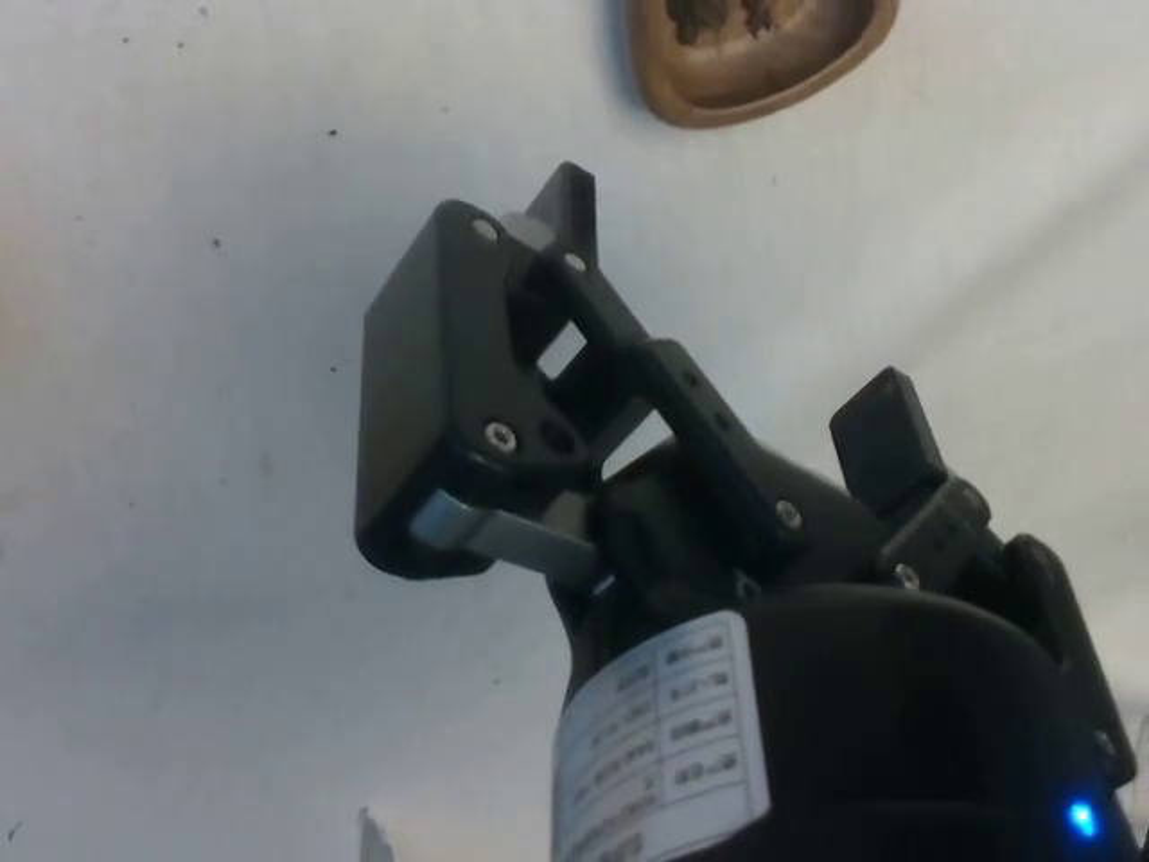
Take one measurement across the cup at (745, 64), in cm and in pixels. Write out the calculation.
Actual span ≈ 6.5 cm
Endpoints: (632, 64), (857, 64)
Span in pixels = 857 - 632 = 225 px
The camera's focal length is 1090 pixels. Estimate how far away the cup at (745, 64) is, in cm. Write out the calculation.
Distance = focal length × actual span / span in pixels = 1090 × 6.5 / 225 = 31.5 cm
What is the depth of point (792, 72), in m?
0.318
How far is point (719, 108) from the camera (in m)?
0.313
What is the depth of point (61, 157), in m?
0.310
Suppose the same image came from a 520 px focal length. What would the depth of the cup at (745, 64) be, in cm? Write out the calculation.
Distance = focal length × actual span / span in pixels = 520 × 6.5 / 225 = 15.0 cm
